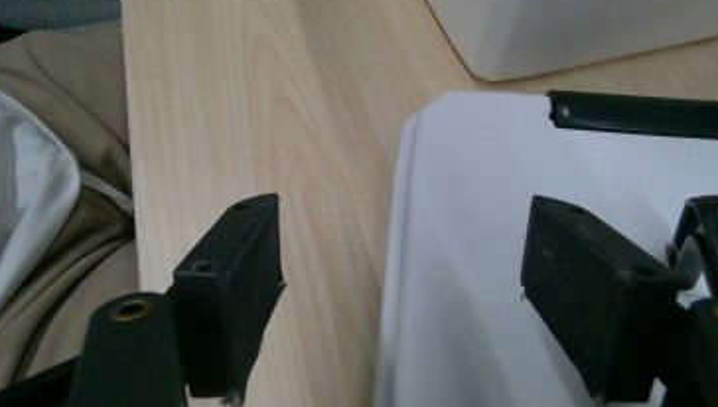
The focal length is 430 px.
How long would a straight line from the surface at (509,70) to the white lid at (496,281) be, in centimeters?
11cm.
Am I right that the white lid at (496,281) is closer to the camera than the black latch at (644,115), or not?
Yes.
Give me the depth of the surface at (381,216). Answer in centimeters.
17cm.
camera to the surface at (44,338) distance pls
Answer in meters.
0.22m.
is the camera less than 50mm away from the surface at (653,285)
No.
